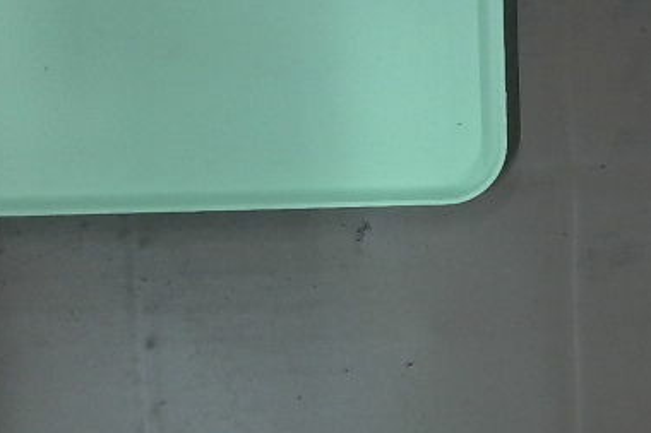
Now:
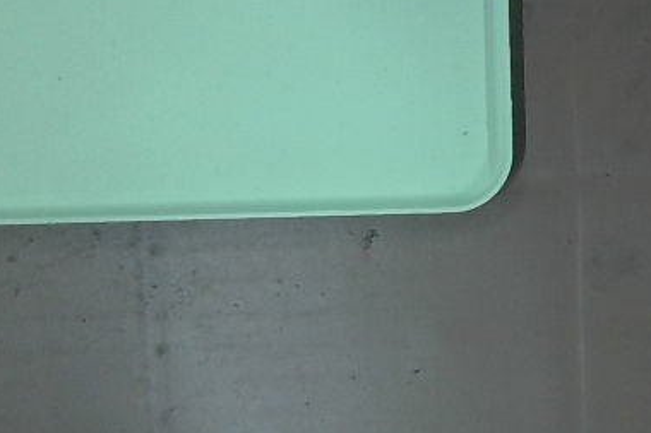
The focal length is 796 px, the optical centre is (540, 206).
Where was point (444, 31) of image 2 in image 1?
[437, 20]
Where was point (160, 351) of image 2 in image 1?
[149, 344]
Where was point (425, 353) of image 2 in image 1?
[418, 346]
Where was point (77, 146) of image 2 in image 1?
[65, 136]
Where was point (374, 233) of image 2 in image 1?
[366, 225]
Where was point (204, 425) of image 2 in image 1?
[195, 419]
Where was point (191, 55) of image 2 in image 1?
[180, 44]
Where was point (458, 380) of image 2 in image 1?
[451, 374]
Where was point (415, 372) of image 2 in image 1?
[408, 365]
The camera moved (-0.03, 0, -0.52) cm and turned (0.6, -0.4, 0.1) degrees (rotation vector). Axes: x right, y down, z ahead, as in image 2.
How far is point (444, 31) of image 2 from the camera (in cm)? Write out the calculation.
In image 1: (437, 20)
Lens distortion: small
Without the rotation = (437, 20) rotated by (-0.6, 0.4, -0.1) degrees = (443, 29)
Parallax in y = 29 − 31 = -2 px, too small to triangulate
Depth by eye ≈ 45.3 cm
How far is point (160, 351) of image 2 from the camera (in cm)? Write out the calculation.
In image 1: (149, 344)
Lens distortion: small
Without the rotation = (149, 344) rotated by (-0.6, 0.4, -0.1) degrees = (155, 353)
Parallax in x = 155 − 160 = -5 px, too small to triangulate
Depth by eye ≈ 46.0 cm
